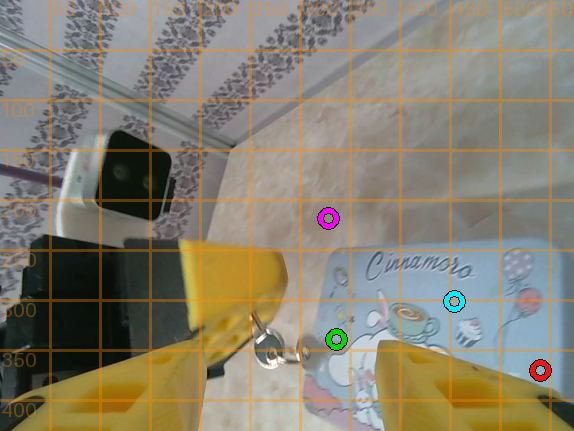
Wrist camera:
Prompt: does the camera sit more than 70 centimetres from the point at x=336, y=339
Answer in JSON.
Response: {"result": false}

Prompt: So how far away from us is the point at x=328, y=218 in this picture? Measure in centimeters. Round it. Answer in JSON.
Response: {"result_cm": 46}

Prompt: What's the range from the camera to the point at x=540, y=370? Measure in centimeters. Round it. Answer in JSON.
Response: {"result_cm": 16}

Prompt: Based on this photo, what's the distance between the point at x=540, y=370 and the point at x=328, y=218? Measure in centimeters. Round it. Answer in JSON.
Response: {"result_cm": 31}

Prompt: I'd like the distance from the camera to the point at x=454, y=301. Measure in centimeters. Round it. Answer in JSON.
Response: {"result_cm": 20}

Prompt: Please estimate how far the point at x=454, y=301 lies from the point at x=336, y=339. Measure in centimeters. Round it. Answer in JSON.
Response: {"result_cm": 10}

